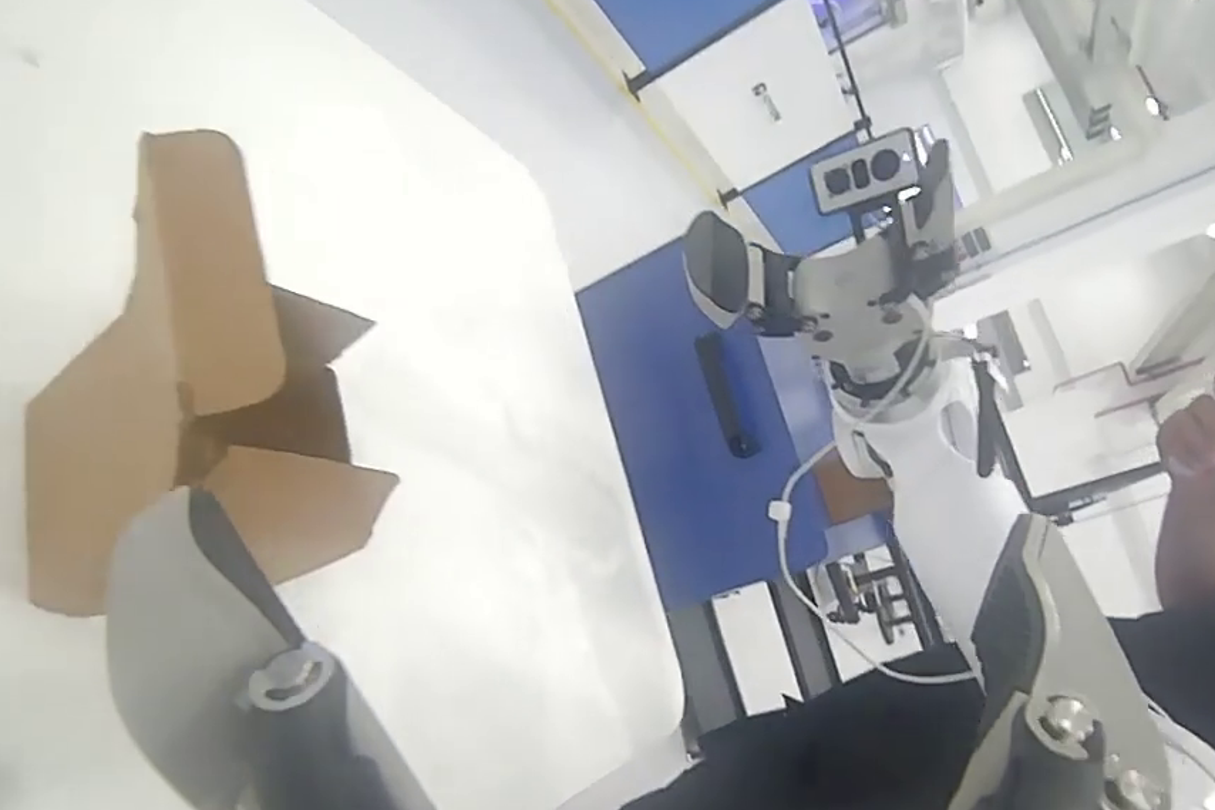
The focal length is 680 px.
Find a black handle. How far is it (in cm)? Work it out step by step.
Position in the image: (713, 358)
Edge pixels: (704, 335), (747, 457)
Size in pixels = sqrt((747 - 704)^2 + (457 - 335)^2) = 129 px
Real size: about 14.1 cm
Depth = focal length * real size / size in pixels = 680 * 14.1 / 129 = 74.3 cm
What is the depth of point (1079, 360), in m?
6.53
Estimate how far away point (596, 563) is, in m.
0.58
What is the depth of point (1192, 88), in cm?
531.5
